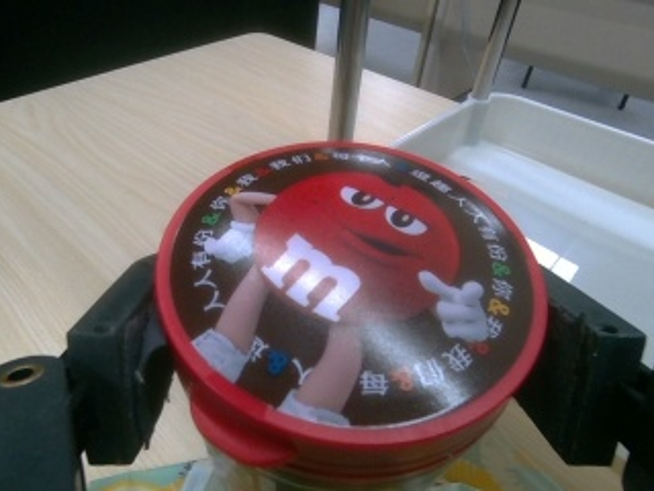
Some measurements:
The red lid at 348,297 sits three inches from the camera.
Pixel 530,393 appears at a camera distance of three inches.
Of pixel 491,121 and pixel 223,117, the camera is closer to pixel 491,121.
